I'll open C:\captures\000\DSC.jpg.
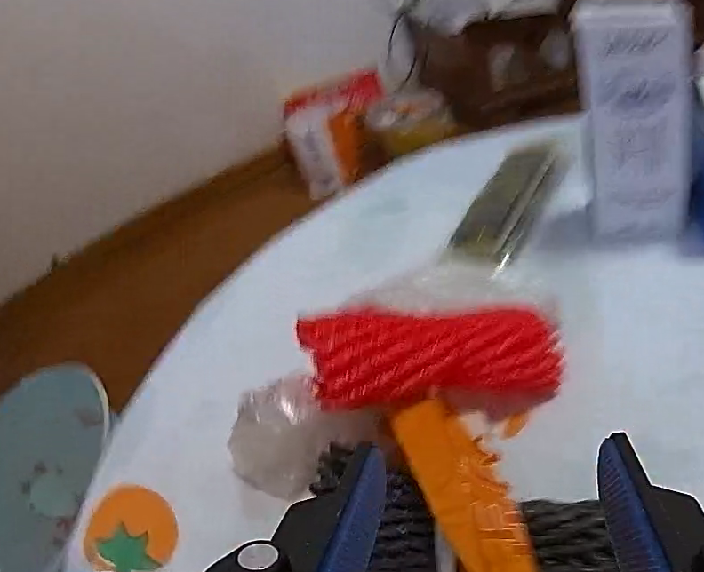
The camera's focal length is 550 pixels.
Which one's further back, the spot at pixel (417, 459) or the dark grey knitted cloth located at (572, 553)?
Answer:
the spot at pixel (417, 459)
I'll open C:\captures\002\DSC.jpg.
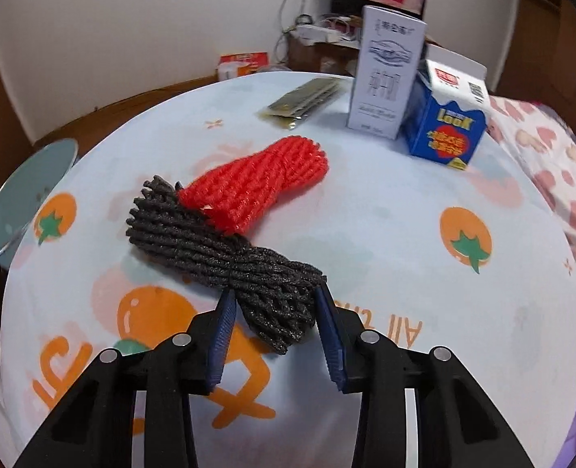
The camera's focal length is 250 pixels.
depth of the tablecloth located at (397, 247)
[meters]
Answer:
0.158m
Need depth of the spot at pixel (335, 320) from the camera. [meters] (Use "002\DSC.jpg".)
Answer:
0.086m
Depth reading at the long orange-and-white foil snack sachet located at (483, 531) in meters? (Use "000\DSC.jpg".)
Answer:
0.142m
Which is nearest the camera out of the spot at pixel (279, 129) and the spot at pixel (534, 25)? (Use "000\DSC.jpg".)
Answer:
the spot at pixel (534, 25)
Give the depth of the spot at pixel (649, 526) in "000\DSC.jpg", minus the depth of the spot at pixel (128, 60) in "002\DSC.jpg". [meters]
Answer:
-1.174m
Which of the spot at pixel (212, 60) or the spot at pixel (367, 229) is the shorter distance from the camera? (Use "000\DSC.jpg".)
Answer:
the spot at pixel (367, 229)
